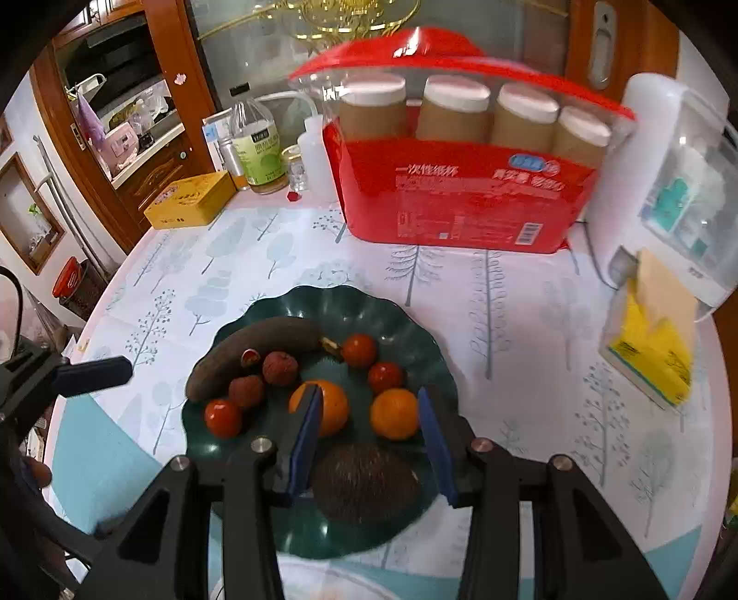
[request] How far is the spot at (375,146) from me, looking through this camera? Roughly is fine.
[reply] 20 centimeters from the camera.
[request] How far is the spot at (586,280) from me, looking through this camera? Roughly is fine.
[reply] 28 centimeters from the camera.
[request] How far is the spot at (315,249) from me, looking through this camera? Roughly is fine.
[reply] 34 centimeters from the camera.
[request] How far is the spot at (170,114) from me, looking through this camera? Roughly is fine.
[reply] 90 centimeters from the camera.
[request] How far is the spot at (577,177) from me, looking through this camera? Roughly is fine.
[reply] 19 centimeters from the camera.
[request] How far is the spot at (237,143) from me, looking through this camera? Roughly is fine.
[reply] 34 centimeters from the camera.
